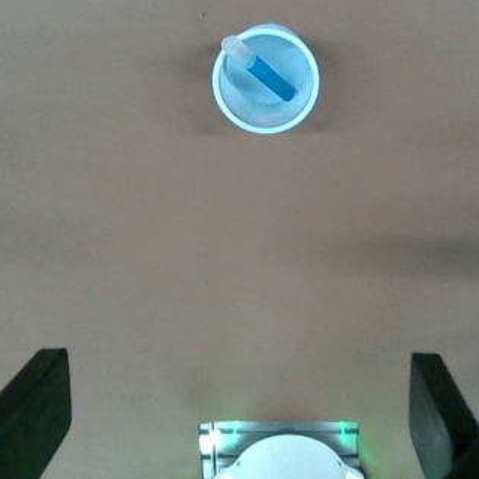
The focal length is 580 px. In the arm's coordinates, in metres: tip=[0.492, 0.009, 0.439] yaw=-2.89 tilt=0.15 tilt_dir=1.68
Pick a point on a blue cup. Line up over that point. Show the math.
Blue cup: at (267, 81)
Where the gripper would land: (276, 109)
Offset right in the image ≈ -0.009 m
Offset up in the image ≈ 0.026 m
Image right, in the arm's axes = (cos(yaw), sin(yaw)) = (cos(-2.89), sin(-2.89)) = (-0.969, -0.249)
Image up, in the arm's axes = (-sin(yaw), cos(yaw)) = (0.249, -0.969)
Move = offset right × image right + offset up × image up = -0.009 × (-0.969, -0.249) + 0.026 × (0.249, -0.969) = (0.015, -0.023) m
New position = tip + move = (0.492, 0.009) + (0.015, -0.023) = (0.507, -0.014) m
Length of the move = √(0.015² + (-0.023)²) = 0.027 m
Lined up before moving (within 0.02 m)? 0.027 ≥ 0.02, so no
